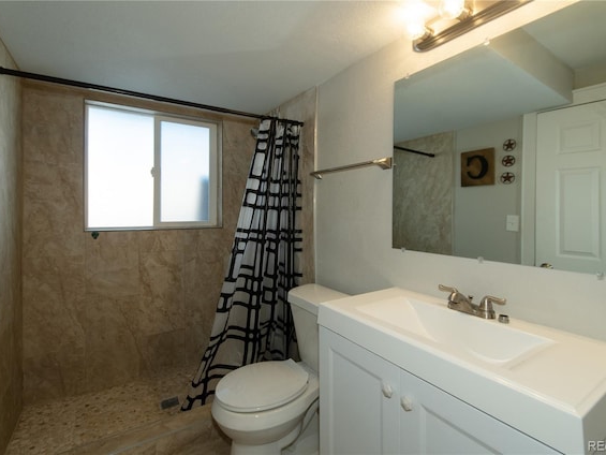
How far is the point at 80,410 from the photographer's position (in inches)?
78.9

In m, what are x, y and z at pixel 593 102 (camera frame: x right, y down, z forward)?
(0.87, -0.37, 0.88)

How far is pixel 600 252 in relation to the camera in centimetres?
86

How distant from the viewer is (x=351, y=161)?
1747 mm

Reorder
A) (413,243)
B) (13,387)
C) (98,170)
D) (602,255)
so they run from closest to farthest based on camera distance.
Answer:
(602,255) < (413,243) < (13,387) < (98,170)

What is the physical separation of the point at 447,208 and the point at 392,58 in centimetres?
80

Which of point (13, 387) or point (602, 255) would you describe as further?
point (13, 387)

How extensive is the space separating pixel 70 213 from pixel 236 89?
4.57 feet

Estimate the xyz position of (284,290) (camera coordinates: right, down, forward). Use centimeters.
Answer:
(-12, 44, 214)

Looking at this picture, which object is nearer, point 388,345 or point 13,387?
point 388,345

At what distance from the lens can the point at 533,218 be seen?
3.29 feet

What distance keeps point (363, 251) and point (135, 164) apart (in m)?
1.85

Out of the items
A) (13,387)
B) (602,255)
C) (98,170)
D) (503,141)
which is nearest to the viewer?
(602,255)

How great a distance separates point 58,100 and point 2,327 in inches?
56.2

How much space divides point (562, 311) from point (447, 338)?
1.19 feet

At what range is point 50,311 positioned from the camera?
6.81ft

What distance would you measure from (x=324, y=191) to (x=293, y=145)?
16.2 inches

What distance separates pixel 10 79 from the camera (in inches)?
67.5

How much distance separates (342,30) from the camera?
4.60 ft

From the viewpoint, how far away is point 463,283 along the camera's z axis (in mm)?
1190

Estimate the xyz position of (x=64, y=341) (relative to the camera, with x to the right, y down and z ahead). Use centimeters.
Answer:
(-160, 77, 212)

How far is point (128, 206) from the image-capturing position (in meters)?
2.35

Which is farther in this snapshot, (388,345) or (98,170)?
(98,170)
